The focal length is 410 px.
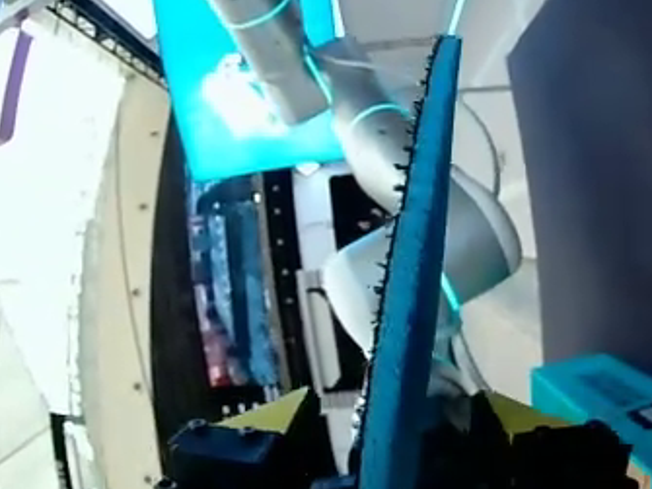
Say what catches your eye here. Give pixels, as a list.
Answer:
- insole (401,345)

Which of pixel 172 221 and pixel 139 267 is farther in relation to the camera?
pixel 172 221

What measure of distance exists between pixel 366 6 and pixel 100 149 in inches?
149.45

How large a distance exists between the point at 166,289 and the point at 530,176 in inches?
232.21

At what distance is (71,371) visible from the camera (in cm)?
435.3

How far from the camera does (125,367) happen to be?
5167 millimetres

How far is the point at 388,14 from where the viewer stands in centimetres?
384.1

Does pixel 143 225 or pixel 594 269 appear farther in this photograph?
pixel 143 225

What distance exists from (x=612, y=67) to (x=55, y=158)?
210.74 inches

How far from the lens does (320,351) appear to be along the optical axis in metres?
7.43

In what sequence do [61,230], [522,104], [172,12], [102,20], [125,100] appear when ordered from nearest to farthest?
[522,104], [172,12], [102,20], [61,230], [125,100]

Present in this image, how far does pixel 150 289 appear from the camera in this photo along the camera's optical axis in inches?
219.57

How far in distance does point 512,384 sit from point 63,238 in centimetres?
544.3

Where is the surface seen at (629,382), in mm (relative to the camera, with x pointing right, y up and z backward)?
(400, -194, -422)

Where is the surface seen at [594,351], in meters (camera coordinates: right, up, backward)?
(0.462, -0.194, -0.593)

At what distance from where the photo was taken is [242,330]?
667.3 cm

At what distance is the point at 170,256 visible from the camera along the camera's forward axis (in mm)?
6017

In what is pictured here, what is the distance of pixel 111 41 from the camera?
441.0cm
